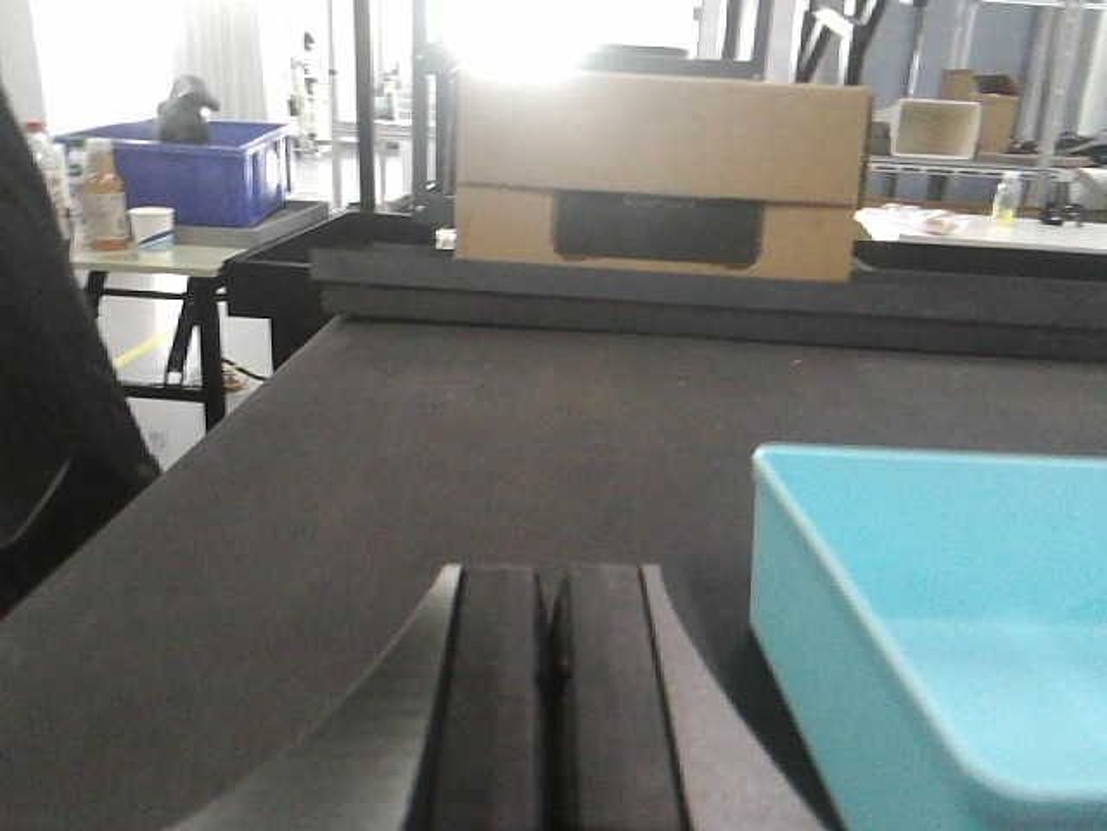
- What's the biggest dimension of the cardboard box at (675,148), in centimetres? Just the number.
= 44.9
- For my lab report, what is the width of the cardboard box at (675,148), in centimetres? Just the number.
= 20.8
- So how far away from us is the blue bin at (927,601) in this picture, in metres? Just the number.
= 0.475
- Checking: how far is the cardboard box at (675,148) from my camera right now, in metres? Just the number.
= 0.956
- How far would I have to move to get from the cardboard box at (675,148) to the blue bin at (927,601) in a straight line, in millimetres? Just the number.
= 615
